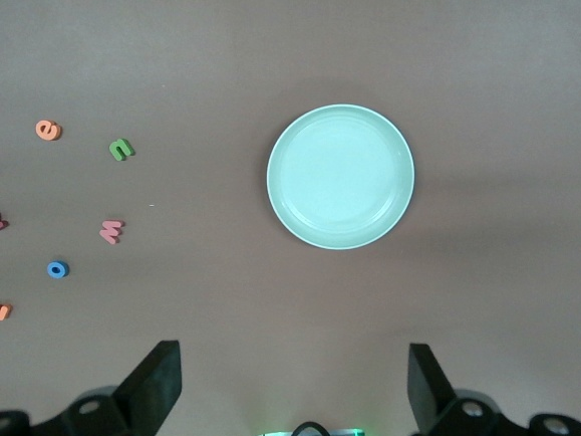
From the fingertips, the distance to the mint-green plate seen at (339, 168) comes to 393 mm.
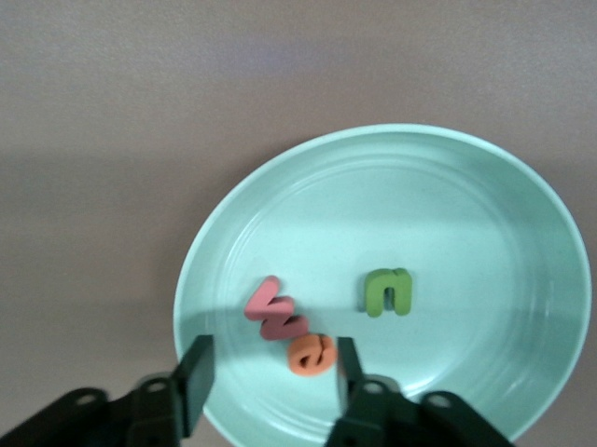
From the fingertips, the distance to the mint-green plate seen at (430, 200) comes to 103 mm.
